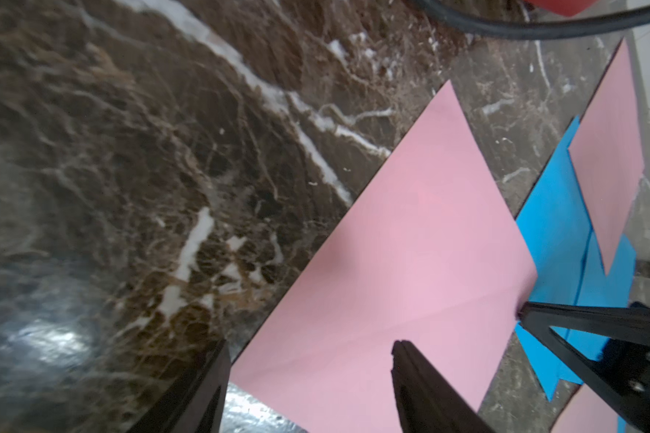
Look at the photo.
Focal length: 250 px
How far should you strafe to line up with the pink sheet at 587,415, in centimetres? 33.4 centimetres right
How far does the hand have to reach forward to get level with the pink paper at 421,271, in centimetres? 5.8 centimetres
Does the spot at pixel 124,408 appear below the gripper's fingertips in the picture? Yes
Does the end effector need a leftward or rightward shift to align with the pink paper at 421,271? Right
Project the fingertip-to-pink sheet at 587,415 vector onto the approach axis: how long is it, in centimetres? 9.7 centimetres
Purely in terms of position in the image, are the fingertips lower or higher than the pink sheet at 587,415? Higher
